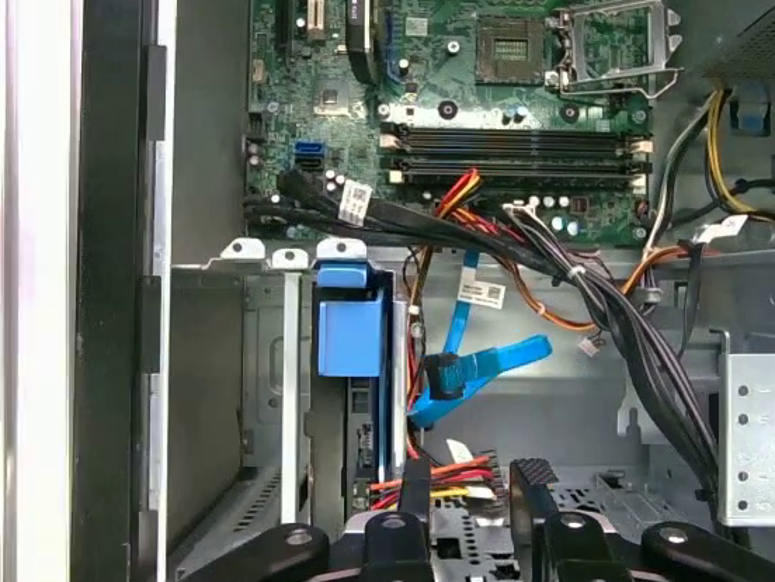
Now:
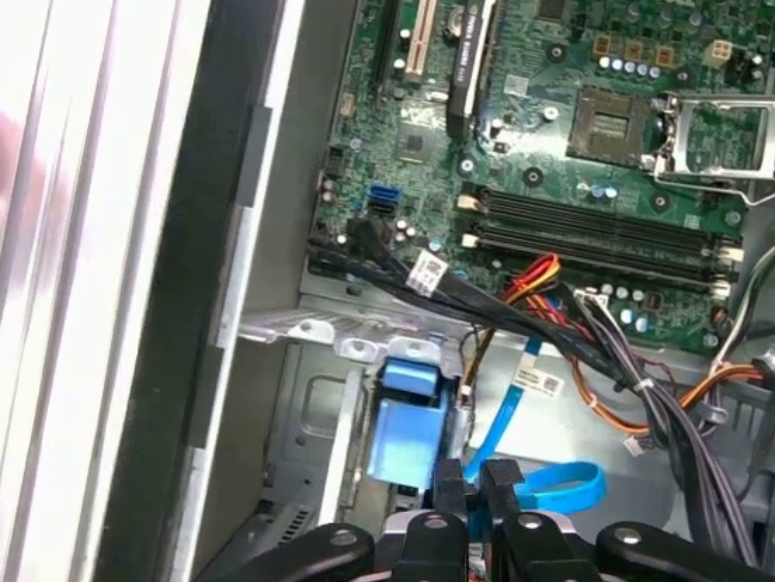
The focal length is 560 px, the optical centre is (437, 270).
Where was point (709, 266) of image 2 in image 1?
[625, 163]
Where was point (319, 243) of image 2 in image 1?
[253, 202]
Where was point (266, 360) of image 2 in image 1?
[221, 324]
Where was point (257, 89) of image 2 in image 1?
[148, 27]
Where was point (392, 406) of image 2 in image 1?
[330, 306]
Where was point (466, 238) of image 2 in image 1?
[393, 174]
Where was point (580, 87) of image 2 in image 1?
[477, 19]
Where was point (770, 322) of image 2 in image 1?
[691, 209]
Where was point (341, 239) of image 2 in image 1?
[275, 198]
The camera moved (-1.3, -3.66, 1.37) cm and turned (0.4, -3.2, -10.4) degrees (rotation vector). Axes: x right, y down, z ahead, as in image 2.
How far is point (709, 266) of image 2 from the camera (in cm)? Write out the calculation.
In image 1: (625, 163)
Lens distortion: small
Corrected for the turn = (625, 163) rotated by (-0.4, 3.2, 10.4) degrees = (676, 204)
Disparity in y = 204 - 266 = -62 px
Pixels from centre = 204 - 270 = -66 px
Depth = (focal length · move down - pixels from centre · move ahead) / disparity = (560 · (-3.66) - (-66) · 1.37) / (-62) = (-2049.6 - (-90.42)) / (-62) = -1959.18 / (-62) = 31.6 cm
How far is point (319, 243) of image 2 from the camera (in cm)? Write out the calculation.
In image 1: (253, 202)
Lens distortion: small
Corrected for the turn = (253, 202) rotated by (-0.4, 3.2, 10.4) degrees = (302, 178)
Disparity in y = 178 - 243 = -65 px
Pixels from centre = 178 - 270 = -92 px
Depth = (focal length · move down - pixels from centre · move ahead) / disparity = (560 · (-3.66) - (-92) · 1.37) / (-65) = (-2049.6 - (-126.04)) / (-65) = -1923.56 / (-65) = 29.6 cm
